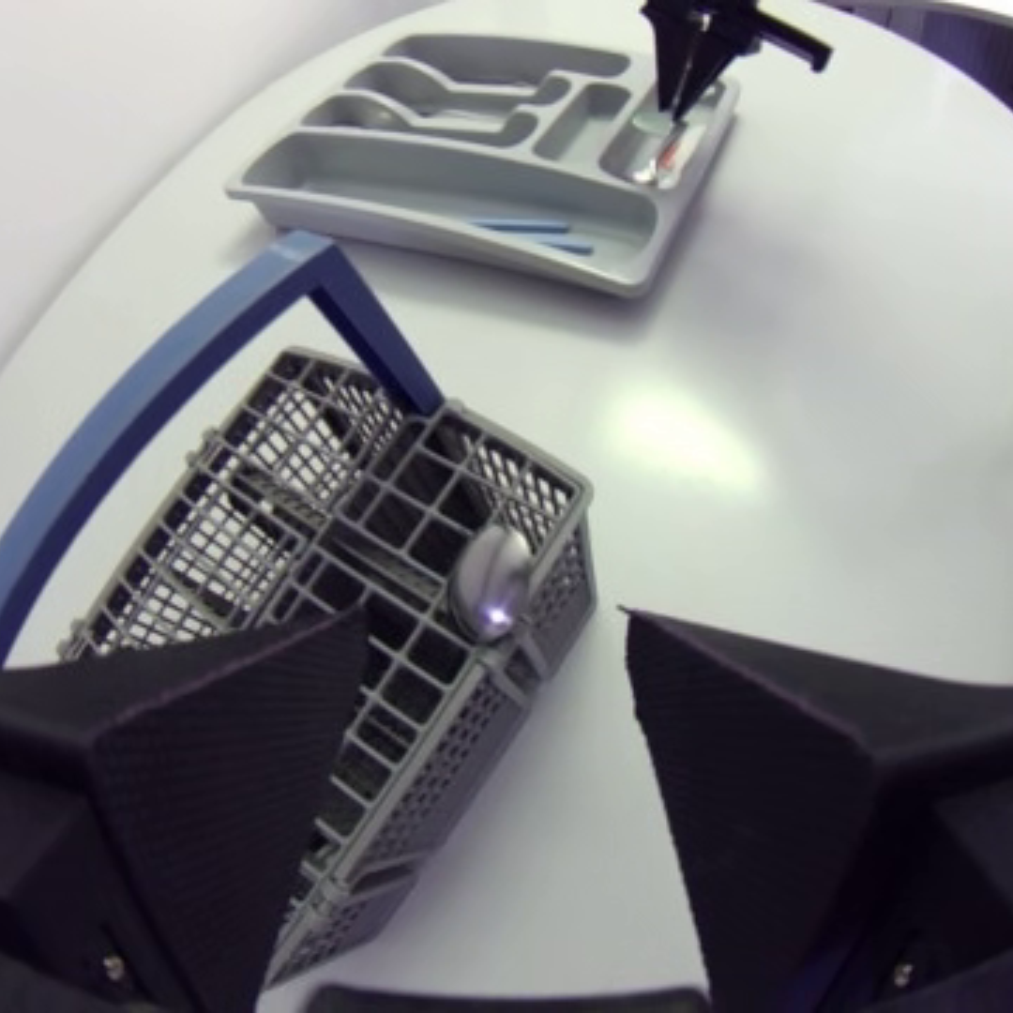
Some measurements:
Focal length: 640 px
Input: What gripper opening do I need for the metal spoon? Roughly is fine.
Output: About 2 cm.
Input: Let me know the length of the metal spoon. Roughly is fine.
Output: About 3 cm.
